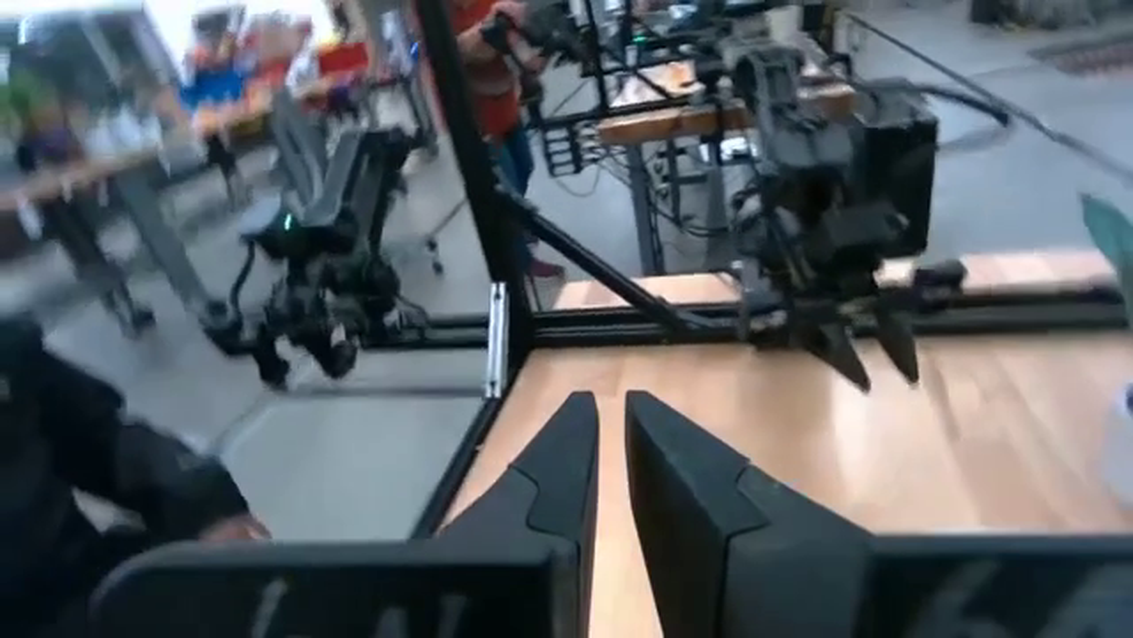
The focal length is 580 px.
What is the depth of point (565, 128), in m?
2.002
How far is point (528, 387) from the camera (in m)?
0.738
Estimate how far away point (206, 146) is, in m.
3.228
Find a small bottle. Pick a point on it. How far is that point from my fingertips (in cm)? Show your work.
Where the fingertips would meet: at (619, 413), depth ~ 10.9 cm
Small bottle: at (1119, 427), depth ~ 43.5 cm
Ahead = object depth - fingertip depth = 43.5 - 10.9 = 32.6 cm
Right of the fingertips ~ 41.4 cm
Down from the fingertips ~ 6.7 cm
Distance = sqrt(ahead**2 + right**2 + down**2) = sqrt(32.6**2 + 41.4**2 + 6.7**2) = 53.1 cm
